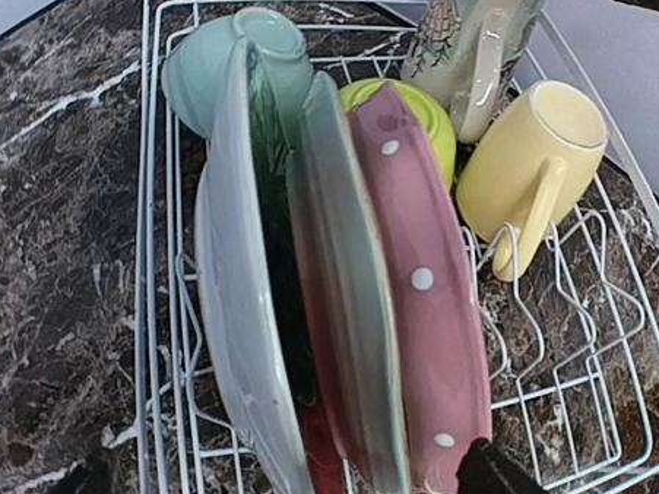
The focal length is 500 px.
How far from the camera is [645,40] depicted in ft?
1.30

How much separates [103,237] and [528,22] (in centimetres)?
33.3

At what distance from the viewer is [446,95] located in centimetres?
36.1

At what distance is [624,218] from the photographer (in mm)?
415

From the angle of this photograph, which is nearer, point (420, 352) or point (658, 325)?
point (420, 352)

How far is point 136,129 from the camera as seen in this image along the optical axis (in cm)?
37.0

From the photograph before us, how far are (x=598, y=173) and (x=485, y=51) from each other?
20.8cm

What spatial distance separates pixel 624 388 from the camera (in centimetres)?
33.8

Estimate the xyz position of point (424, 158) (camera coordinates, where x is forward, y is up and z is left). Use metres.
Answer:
(0.155, 0.028, -0.030)

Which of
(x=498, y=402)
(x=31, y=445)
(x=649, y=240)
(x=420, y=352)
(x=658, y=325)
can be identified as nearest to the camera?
(x=420, y=352)

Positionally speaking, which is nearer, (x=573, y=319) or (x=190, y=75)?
(x=190, y=75)

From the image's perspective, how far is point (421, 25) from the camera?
356 mm

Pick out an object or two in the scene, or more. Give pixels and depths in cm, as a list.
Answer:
- yellow mug [535,155]: 26.8 cm
- maroon-pink dotted plate [418,279]: 14.4 cm

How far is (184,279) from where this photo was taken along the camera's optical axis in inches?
12.44

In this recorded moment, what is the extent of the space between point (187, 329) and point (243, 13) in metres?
0.21

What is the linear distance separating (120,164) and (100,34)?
16.3 centimetres

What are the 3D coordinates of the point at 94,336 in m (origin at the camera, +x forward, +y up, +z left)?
(0.294, -0.060, 0.149)

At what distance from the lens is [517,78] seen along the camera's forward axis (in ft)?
1.72
